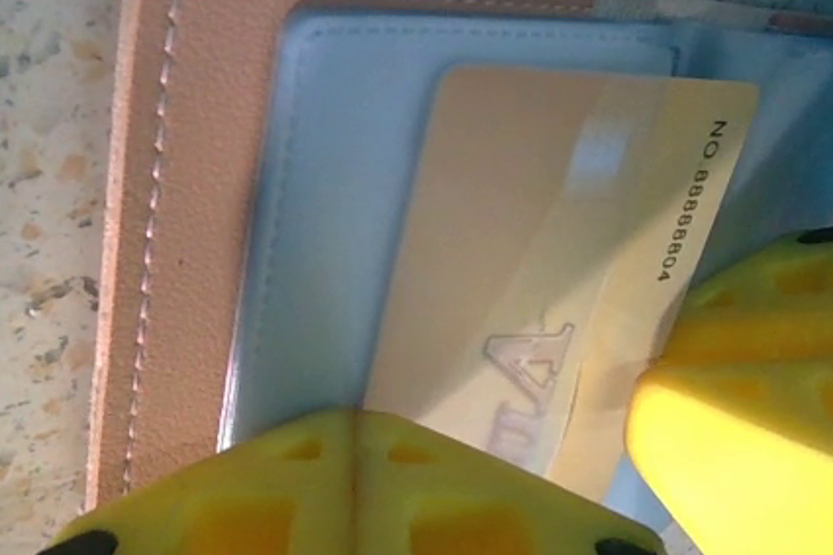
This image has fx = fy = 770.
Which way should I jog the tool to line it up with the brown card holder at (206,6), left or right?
left
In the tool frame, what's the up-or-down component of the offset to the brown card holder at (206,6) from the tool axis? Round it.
up 6 centimeters
